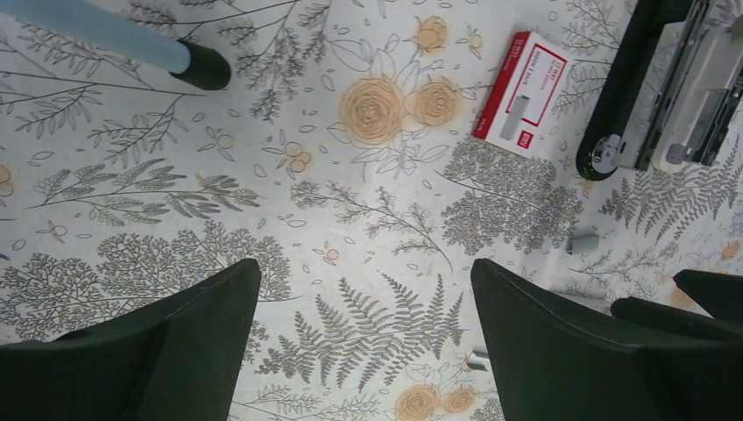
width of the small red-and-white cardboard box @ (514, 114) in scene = 4cm
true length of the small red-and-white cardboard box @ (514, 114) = 7cm
